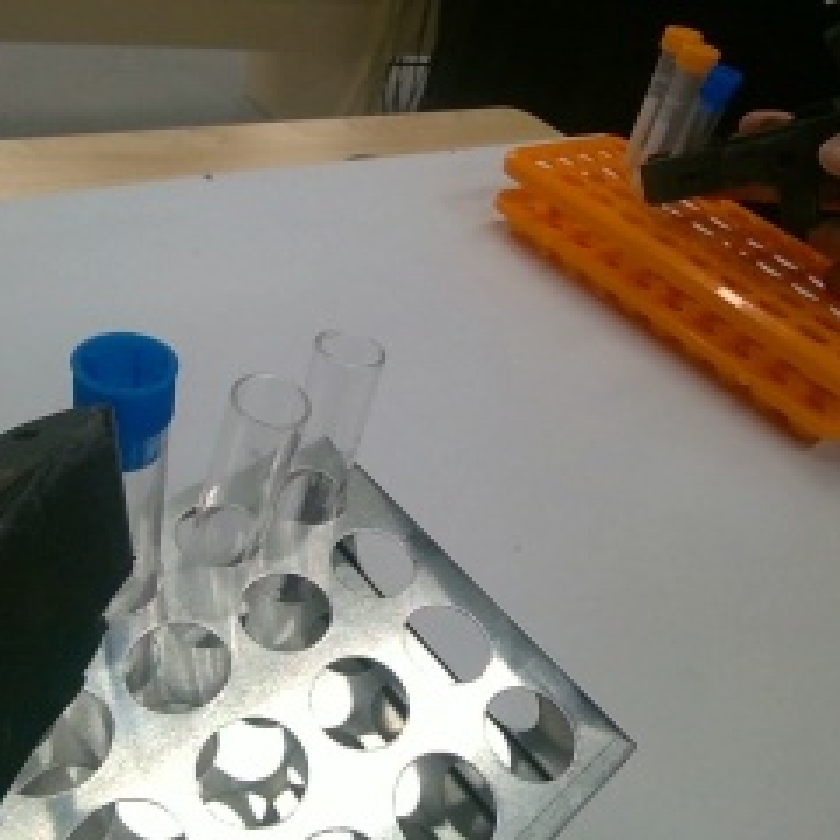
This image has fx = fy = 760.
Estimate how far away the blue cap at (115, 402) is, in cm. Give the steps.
True span ≈ 1.5 cm
Opposite edges: (75, 402), (173, 402)
Span in the image = 173 − 75 = 98 px
Depth = focal length × true span ÷ span in the image = 760 × 1.5 ÷ 98 = 11.6 cm
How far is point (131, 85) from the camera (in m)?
2.076
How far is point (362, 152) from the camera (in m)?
0.556
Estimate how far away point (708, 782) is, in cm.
23.0
